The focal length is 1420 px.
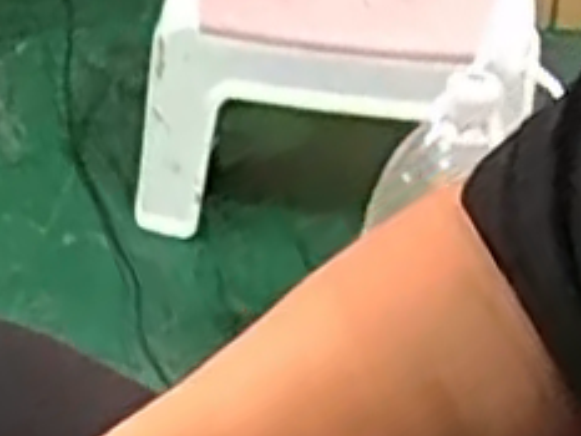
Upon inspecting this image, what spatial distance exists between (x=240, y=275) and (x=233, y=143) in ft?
0.42

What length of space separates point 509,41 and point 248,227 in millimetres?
281

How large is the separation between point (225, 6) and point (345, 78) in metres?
0.12

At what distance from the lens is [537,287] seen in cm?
41.0

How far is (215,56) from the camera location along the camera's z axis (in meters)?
1.12

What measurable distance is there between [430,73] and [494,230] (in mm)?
712

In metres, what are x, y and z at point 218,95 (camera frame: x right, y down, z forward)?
(-0.057, -0.095, 1.118)

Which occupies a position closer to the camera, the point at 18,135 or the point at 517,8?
the point at 517,8

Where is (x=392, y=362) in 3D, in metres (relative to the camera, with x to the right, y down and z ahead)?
(0.027, 0.039, 0.391)

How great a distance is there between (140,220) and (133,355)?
124 millimetres

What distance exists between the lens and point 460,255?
414mm

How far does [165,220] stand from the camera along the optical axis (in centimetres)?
120.7

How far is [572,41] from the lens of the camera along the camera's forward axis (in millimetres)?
1447

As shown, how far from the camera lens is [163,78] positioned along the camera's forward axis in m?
1.12

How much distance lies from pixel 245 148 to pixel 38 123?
200 mm

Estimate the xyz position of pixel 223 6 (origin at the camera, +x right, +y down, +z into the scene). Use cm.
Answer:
(-5.4, -16.9, 114.2)

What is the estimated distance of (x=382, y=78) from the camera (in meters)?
1.11

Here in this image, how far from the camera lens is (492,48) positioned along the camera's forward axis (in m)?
1.09

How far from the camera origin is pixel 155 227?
121.6cm
